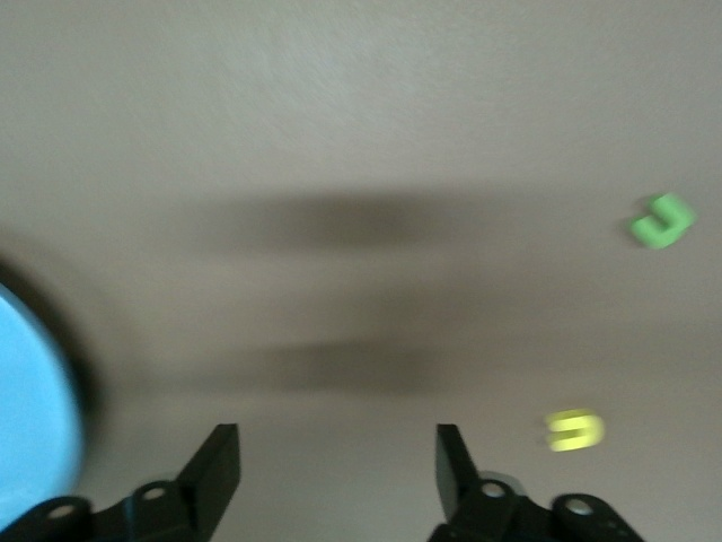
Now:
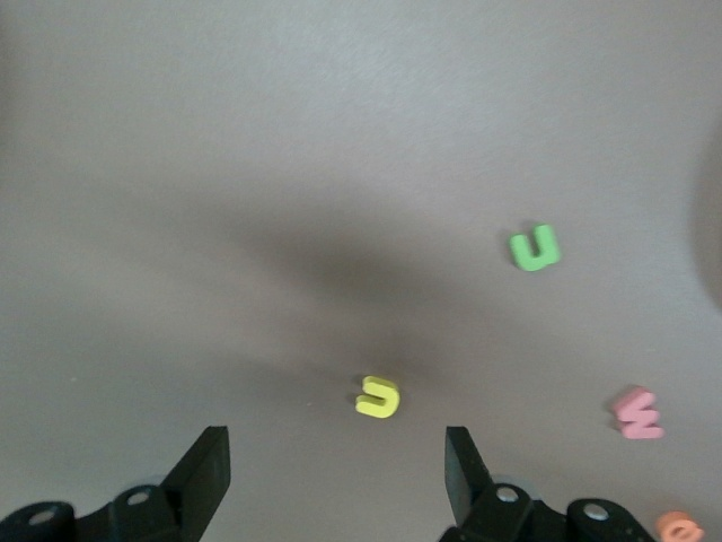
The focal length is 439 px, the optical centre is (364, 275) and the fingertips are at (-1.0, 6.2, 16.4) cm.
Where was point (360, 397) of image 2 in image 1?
[550, 436]
